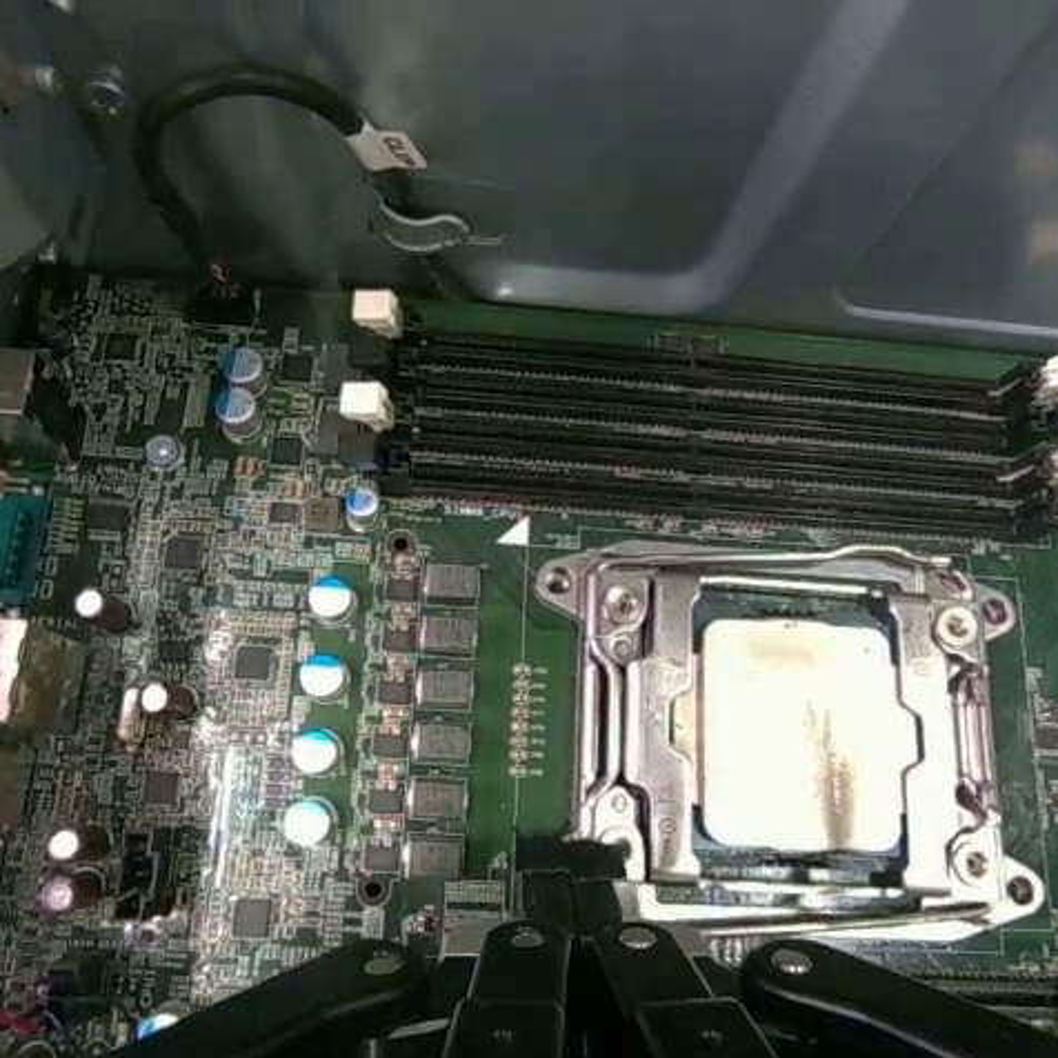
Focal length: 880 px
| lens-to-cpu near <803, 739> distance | 6.7 inches |
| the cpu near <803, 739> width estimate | 1.8 inches |
